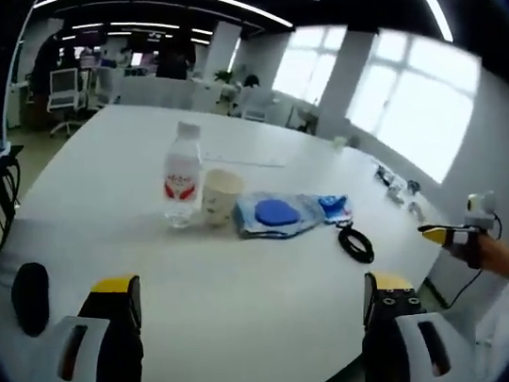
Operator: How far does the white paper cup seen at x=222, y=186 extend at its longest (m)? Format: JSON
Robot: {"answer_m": 0.10}
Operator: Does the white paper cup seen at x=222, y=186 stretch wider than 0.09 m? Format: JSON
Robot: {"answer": false}
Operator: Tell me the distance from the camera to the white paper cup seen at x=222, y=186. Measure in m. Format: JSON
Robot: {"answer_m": 0.34}
